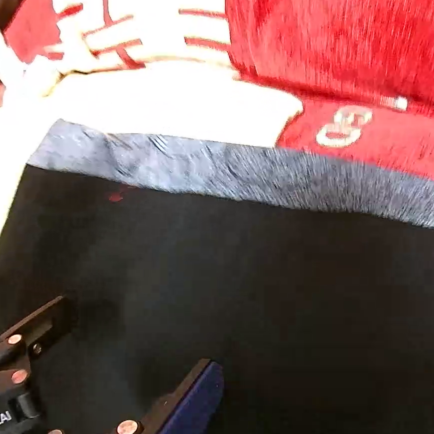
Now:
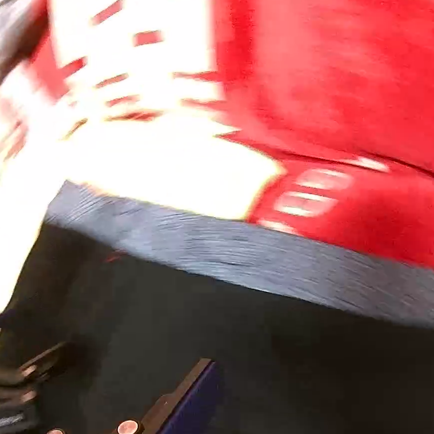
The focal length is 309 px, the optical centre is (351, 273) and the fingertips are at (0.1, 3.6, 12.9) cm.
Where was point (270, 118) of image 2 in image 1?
[293, 57]
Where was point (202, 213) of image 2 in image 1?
[228, 142]
